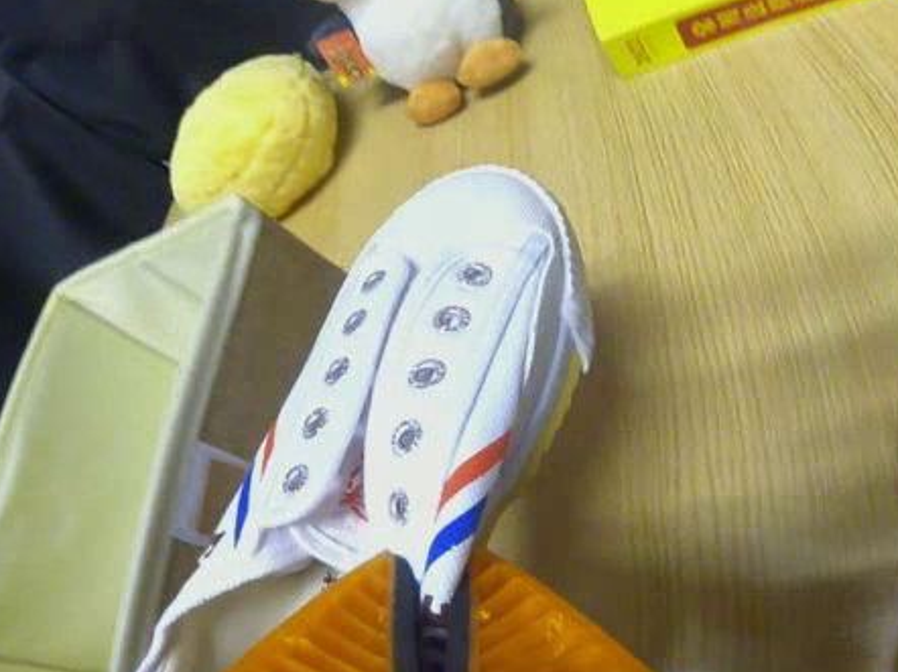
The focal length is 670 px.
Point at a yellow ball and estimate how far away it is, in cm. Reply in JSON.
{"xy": [254, 130], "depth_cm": 50.7}
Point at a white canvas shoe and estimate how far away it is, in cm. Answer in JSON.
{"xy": [427, 374], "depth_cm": 14.6}
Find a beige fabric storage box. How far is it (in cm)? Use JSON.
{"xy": [82, 496], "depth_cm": 33.3}
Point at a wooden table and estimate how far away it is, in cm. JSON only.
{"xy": [834, 191], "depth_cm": 28.0}
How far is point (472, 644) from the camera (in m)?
0.097
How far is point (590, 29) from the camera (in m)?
0.467
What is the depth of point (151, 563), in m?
0.172
